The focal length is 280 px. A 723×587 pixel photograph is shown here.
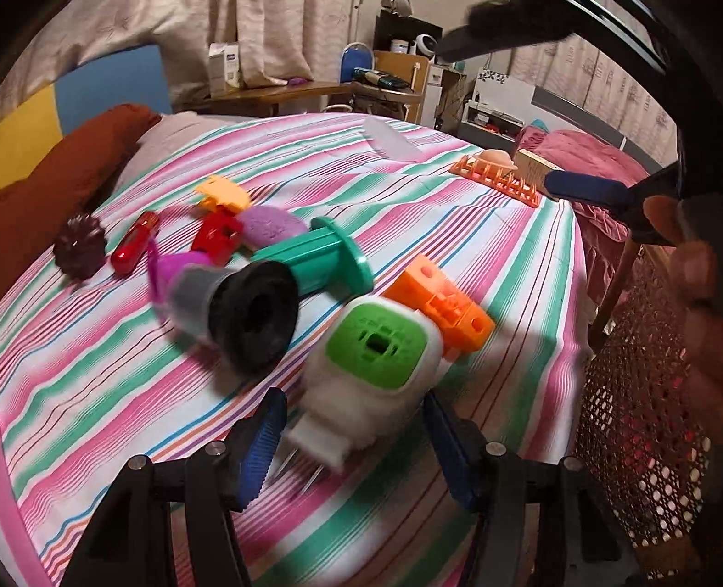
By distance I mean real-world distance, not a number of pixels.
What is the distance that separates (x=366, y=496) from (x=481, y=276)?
0.572ft

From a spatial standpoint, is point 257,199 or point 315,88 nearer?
point 257,199

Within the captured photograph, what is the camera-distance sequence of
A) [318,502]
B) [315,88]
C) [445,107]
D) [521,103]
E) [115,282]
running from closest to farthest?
[318,502], [115,282], [315,88], [521,103], [445,107]

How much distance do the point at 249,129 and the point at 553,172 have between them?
47.9 centimetres

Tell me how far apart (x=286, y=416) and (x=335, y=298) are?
0.087 metres

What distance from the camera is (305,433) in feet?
0.304

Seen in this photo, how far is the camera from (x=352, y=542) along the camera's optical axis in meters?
0.084

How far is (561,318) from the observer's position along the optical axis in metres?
0.187

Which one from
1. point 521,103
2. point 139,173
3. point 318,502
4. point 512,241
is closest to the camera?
point 318,502

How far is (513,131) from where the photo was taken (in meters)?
1.908

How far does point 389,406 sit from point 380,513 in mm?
53

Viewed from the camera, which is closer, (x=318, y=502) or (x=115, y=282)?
(x=318, y=502)

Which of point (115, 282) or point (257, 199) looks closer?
point (115, 282)

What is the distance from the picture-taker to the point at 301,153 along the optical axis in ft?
1.187

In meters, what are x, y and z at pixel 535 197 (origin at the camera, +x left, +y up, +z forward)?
(-0.260, 0.150, 0.348)

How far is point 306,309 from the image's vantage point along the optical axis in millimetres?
171

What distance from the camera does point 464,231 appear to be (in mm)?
252

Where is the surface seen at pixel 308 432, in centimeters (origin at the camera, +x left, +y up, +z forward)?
(1.9, -5.0, 9.3)

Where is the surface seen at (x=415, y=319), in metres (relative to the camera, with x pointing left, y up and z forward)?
(-0.023, -0.011, 0.118)

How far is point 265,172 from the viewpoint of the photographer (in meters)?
0.314

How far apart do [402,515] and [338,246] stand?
147 millimetres

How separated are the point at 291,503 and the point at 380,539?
0.042 meters

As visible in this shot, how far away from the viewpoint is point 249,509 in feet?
0.291
